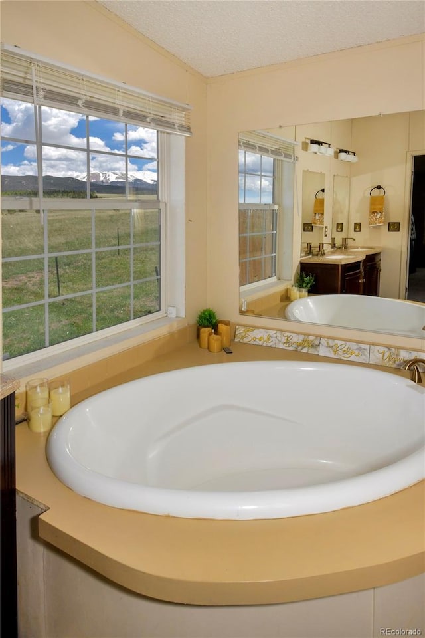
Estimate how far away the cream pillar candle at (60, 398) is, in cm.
212.1
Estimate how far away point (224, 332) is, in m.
3.139
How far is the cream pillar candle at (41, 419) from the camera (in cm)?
200.2
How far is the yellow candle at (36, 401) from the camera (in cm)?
205.5
